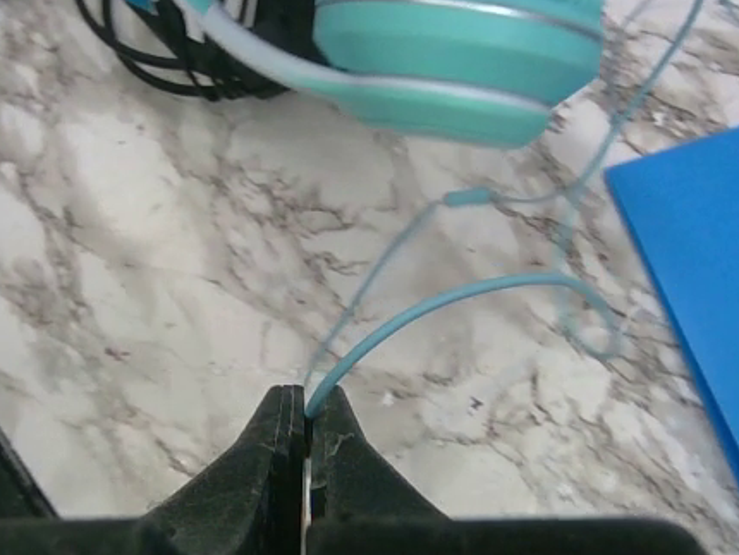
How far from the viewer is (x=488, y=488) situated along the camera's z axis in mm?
344

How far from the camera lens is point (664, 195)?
378 millimetres

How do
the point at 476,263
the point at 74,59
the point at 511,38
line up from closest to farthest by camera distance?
the point at 511,38 < the point at 476,263 < the point at 74,59

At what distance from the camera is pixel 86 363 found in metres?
0.371

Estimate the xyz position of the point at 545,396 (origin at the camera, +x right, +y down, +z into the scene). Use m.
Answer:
(0.093, 0.063, 0.356)

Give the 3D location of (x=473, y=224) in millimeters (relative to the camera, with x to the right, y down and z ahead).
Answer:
(58, -29, 383)

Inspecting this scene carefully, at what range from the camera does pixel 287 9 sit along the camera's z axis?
13.53 inches

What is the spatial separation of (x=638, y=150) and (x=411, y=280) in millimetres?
150

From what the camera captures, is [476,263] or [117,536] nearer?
[117,536]

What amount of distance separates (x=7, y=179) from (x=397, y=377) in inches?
10.44

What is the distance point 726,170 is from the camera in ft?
1.247

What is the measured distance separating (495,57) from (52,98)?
33.1cm

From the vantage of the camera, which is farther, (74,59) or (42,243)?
(74,59)

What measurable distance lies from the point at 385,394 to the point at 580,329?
11.0 cm

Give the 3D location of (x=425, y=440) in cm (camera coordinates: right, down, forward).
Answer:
(2.9, 8.6, 35.2)

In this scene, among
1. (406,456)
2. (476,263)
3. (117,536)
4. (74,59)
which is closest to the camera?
(117,536)

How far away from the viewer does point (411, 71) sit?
19.4cm

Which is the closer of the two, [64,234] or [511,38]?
[511,38]

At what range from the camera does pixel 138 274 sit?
0.384 metres

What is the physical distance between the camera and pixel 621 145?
15.42 inches

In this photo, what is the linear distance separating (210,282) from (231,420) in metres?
0.079

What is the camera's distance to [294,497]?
0.276 ft
